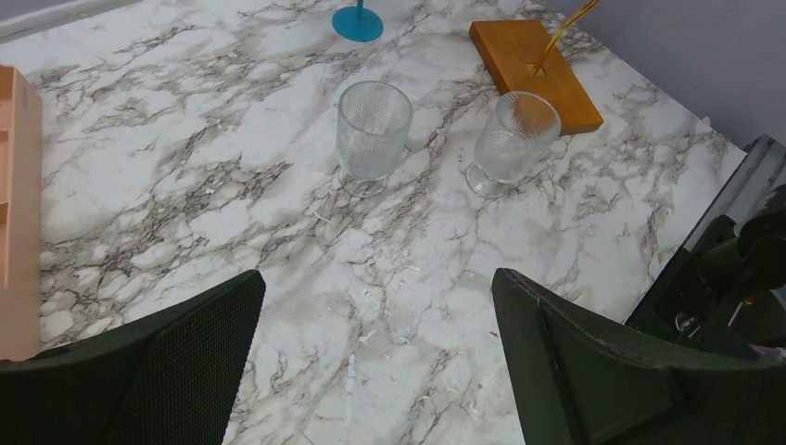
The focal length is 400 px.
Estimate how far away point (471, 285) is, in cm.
42.5
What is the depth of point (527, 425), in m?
0.114
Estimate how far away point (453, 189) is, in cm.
47.7
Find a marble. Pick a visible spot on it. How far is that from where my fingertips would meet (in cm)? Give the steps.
Where the fingertips would meet: pixel (377, 278), depth ≈ 14.9 cm
Marble: pixel (189, 87), depth ≈ 47.7 cm
Forward = object depth - fingertip depth = 47.7 - 14.9 = 32.8 cm
Right of the fingertips ≈ -24.1 cm
Down from the fingertips ≈ -18.6 cm
Distance = √(forward² + right² + down²) = √(32.8² + (-24.1)² + (-18.6)²) = 44.8 cm
